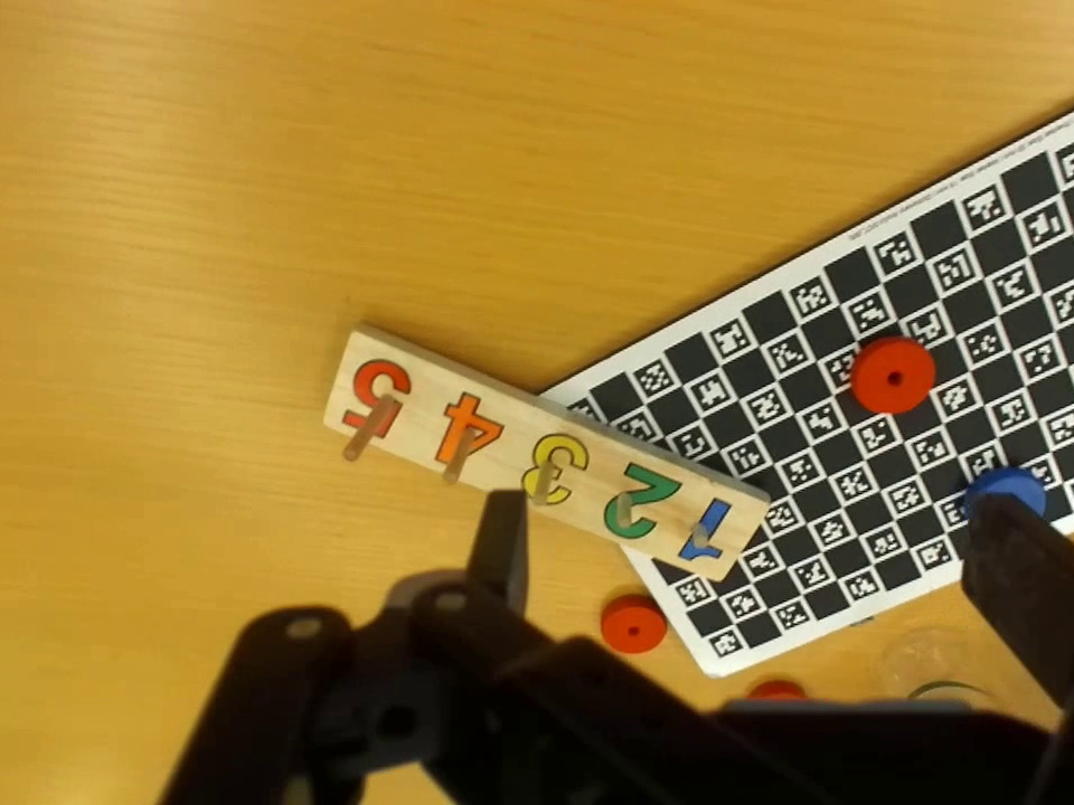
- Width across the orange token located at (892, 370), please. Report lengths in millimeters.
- Approximately 38 mm.
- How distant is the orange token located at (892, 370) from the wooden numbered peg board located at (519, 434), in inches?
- Approximately 6.9 in.
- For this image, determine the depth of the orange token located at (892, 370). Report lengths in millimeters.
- Approximately 373 mm.
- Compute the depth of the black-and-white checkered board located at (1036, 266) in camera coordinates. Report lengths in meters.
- Approximately 0.361 m.
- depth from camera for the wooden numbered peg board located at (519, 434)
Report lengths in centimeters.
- Approximately 38.9 cm.
